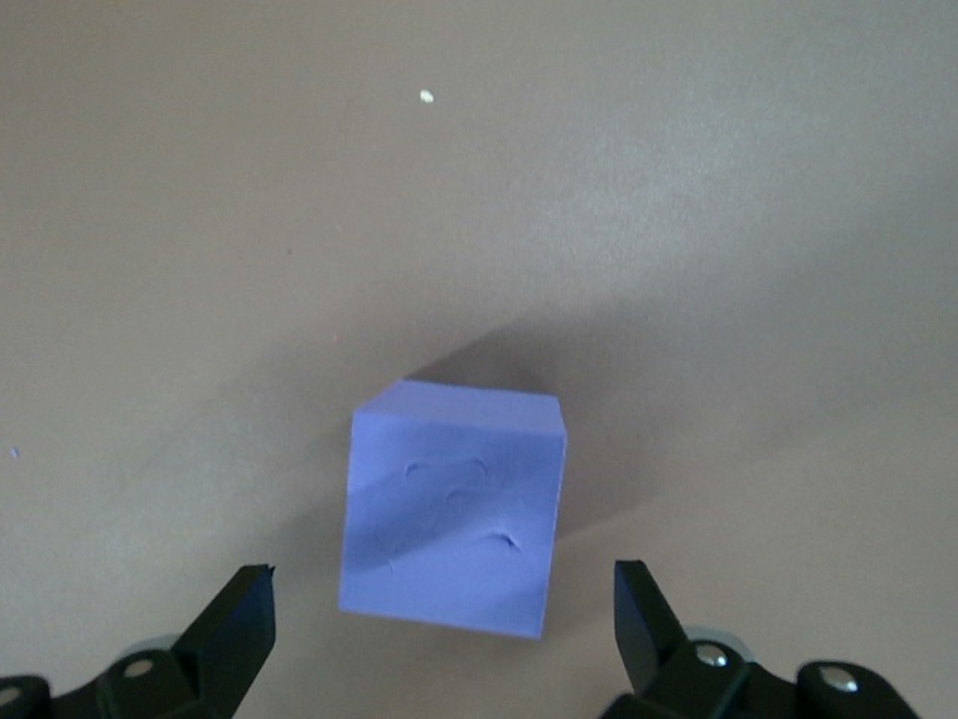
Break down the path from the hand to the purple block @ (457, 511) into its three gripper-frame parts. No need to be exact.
Right 4 mm, up 17 mm and forward 2 mm
